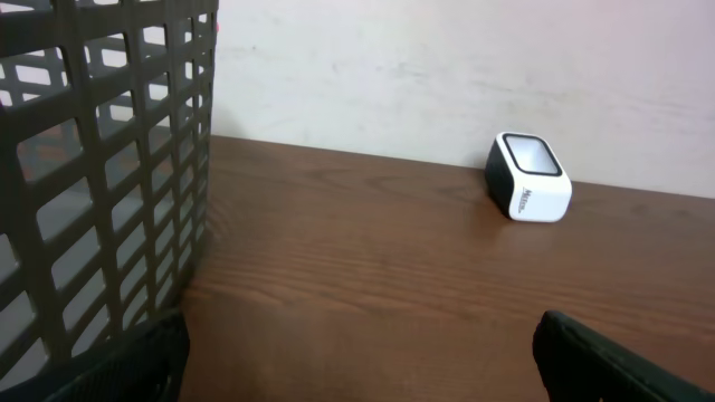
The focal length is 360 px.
measured depth of pixel [161, 371]:
8.4 cm
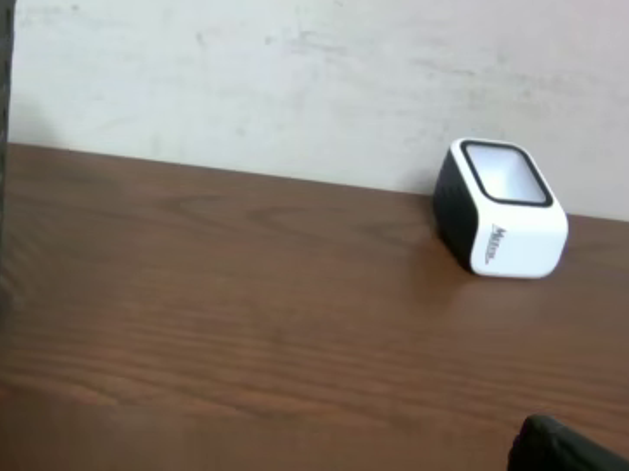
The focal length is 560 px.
measured depth of pixel [544, 75]:
63.2 cm
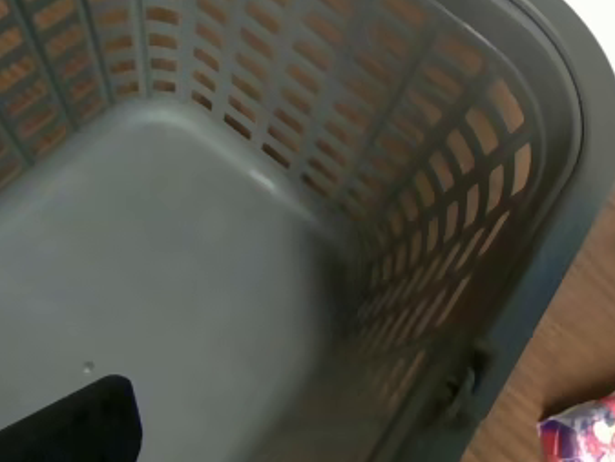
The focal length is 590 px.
measured depth of pixel [218, 156]:
48.0 cm
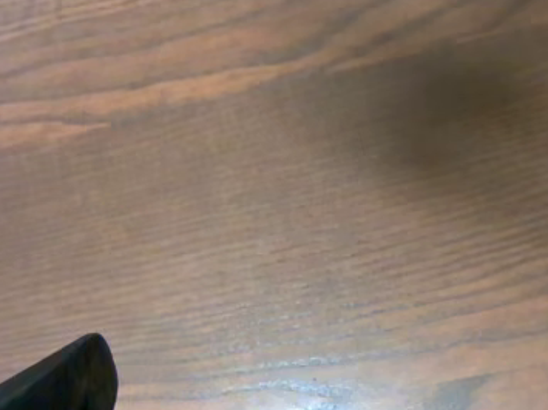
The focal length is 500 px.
measured depth of pixel [110, 341]:
30.2 cm
